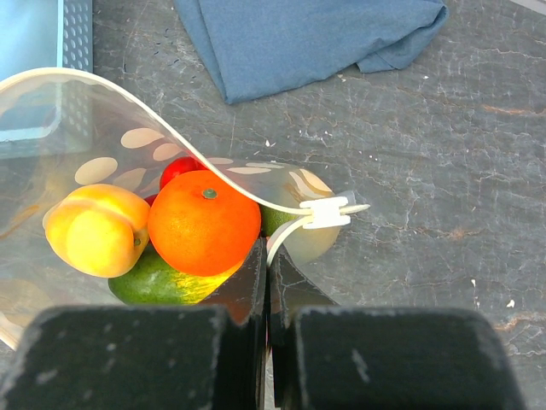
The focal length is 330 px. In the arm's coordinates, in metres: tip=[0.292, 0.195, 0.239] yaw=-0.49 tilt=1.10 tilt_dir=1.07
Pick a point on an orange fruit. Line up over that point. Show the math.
Orange fruit: pixel (203, 224)
Where the gripper would land: (265, 263)
Gap right in the picture ≈ -0.040 m
Gap up in the picture ≈ 0.018 m
Picture right, in the arm's axes = (cos(yaw), sin(yaw)) = (cos(-0.49), sin(-0.49)) = (0.882, -0.471)
Picture up, in the arm's axes = (-sin(yaw), cos(yaw)) = (0.471, 0.882)
Move = gap right · picture right + gap up · picture up = -0.040 · (0.882, -0.471) + 0.018 · (0.471, 0.882) = (-0.027, 0.035) m
Target = tip + move = (0.292, 0.195) + (-0.027, 0.035) = (0.265, 0.230) m
Length of the move = √((-0.027)² + 0.035²) = 0.044 m
Lined up before moving (within 0.02 m)? 0.044 ≥ 0.02, so no
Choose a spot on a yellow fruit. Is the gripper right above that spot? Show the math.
Yellow fruit: pixel (95, 228)
Where the gripper would land: (265, 263)
Gap right in the picture ≈ -0.106 m
Gap up in the picture ≈ 0.015 m
Picture right, in the arm's axes = (cos(yaw), sin(yaw)) = (cos(-0.49), sin(-0.49)) = (0.882, -0.471)
Picture up, in the arm's axes = (-sin(yaw), cos(yaw)) = (0.471, 0.882)
Move = gap right · picture right + gap up · picture up = -0.106 · (0.882, -0.471) + 0.015 · (0.471, 0.882) = (-0.086, 0.063) m
Target = tip + move = (0.292, 0.195) + (-0.086, 0.063) = (0.206, 0.258) m
Length of the move = √((-0.086)² + 0.063²) = 0.107 m
Lined up (within 0.02 m)? 0.107 ≥ 0.02, so no
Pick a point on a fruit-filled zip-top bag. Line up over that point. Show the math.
Fruit-filled zip-top bag: pixel (88, 154)
Where the gripper would land: (265, 263)
Gap right in the picture ≈ -0.112 m
Gap up in the picture ≈ 0.061 m
Picture right, in the arm's axes = (cos(yaw), sin(yaw)) = (cos(-0.49), sin(-0.49)) = (0.882, -0.471)
Picture up, in the arm's axes = (-sin(yaw), cos(yaw)) = (0.471, 0.882)
Move = gap right · picture right + gap up · picture up = -0.112 · (0.882, -0.471) + 0.061 · (0.471, 0.882) = (-0.070, 0.107) m
Target = tip + move = (0.292, 0.195) + (-0.070, 0.107) = (0.222, 0.302) m
Length of the move = √((-0.070)² + 0.107²) = 0.128 m
Lined up before moving (within 0.02 m)? 0.128 ≥ 0.02, so no
